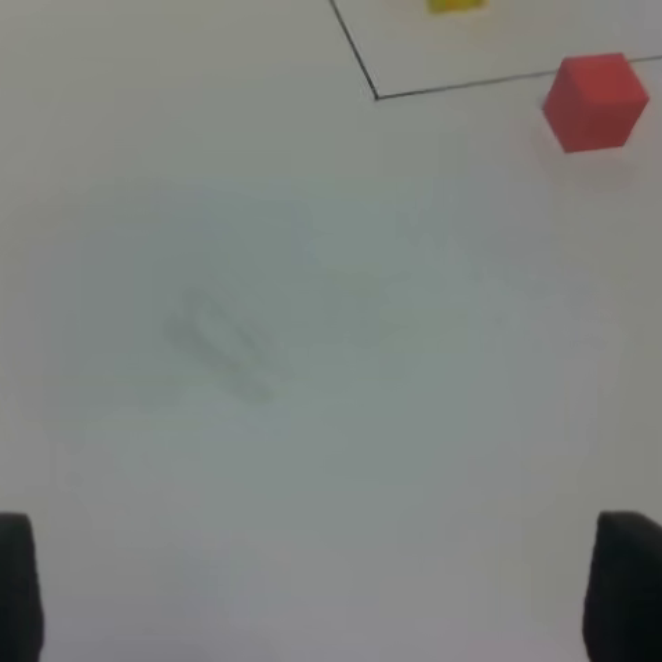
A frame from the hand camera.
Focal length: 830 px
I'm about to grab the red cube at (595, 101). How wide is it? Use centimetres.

approx. 5.7 centimetres

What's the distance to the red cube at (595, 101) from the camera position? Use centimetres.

approx. 43.7 centimetres

